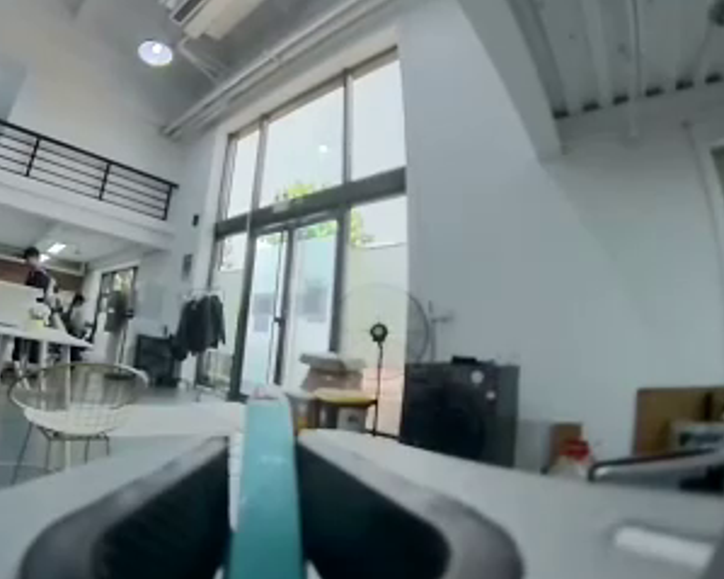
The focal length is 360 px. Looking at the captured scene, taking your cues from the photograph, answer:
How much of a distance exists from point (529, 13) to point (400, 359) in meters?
2.722

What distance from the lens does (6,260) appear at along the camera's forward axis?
444.1cm

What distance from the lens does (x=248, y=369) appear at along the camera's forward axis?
448.0cm

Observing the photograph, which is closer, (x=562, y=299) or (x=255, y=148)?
(x=562, y=299)

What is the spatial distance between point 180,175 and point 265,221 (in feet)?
7.936

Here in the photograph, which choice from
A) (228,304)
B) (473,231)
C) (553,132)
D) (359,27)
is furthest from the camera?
(228,304)

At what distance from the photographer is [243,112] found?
4.856 metres

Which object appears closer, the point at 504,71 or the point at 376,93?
the point at 504,71

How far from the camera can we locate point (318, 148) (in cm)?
443.0

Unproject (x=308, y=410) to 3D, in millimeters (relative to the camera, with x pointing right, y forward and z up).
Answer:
(-382, 2811, -950)

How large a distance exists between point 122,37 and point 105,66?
0.587m

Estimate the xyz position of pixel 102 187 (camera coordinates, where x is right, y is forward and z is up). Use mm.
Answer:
(-3909, 4516, 1565)

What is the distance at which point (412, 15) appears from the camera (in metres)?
3.468

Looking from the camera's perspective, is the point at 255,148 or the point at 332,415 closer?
the point at 332,415

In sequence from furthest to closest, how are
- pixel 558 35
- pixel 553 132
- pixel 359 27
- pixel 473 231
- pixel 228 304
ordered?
1. pixel 228 304
2. pixel 359 27
3. pixel 473 231
4. pixel 553 132
5. pixel 558 35

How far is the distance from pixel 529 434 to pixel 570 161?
1894 millimetres

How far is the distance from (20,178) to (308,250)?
407.2cm

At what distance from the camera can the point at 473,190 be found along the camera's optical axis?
2.989 metres

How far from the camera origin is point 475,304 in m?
2.874

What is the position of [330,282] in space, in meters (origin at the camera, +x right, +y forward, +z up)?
(-0.333, 4.026, 0.078)

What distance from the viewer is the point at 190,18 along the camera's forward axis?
11.902 ft

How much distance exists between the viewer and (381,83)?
4.014 meters

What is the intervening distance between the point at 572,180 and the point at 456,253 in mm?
1012
